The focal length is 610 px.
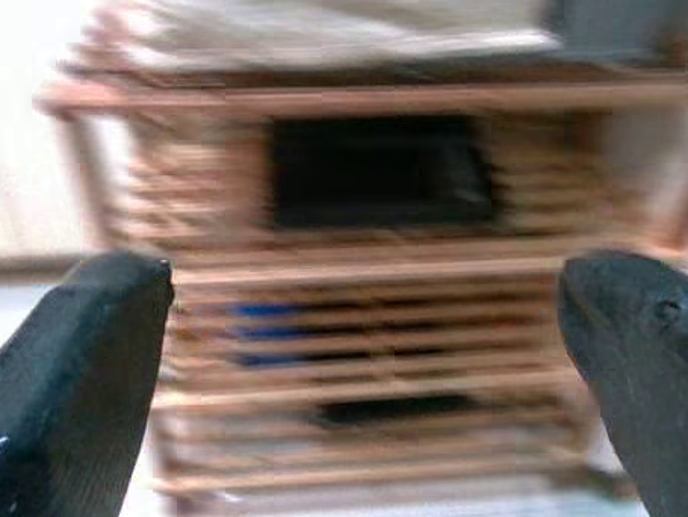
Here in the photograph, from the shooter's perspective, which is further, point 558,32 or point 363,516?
point 363,516

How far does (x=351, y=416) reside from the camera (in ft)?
2.889

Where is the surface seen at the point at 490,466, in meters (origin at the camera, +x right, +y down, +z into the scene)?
(0.208, 0.295, 0.892)

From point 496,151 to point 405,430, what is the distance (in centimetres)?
40.9

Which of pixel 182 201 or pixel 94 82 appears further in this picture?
pixel 182 201

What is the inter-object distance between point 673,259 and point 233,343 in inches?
20.39

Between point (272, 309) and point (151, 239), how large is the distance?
0.650 feet

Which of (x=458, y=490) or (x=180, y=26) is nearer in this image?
(x=180, y=26)

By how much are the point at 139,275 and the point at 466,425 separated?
85.8 cm

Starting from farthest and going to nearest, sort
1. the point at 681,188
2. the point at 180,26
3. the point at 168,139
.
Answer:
the point at 168,139
the point at 681,188
the point at 180,26

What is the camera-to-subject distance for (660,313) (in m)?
0.076

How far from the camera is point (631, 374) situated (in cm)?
8.2

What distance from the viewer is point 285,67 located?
0.470m

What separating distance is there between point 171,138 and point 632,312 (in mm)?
746

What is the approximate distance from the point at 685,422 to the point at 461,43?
45.2 centimetres

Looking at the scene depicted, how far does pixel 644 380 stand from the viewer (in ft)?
0.259

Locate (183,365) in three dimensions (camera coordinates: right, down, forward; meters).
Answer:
(-0.204, 0.135, 0.780)

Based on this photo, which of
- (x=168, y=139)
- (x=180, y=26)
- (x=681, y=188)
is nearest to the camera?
(x=180, y=26)

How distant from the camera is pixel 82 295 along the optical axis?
0.074m

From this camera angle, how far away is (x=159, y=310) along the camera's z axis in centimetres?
9.3

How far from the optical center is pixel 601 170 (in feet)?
2.153

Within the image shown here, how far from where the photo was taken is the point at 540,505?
0.858 metres

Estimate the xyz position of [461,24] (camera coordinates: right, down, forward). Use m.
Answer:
(0.092, -0.181, 0.470)
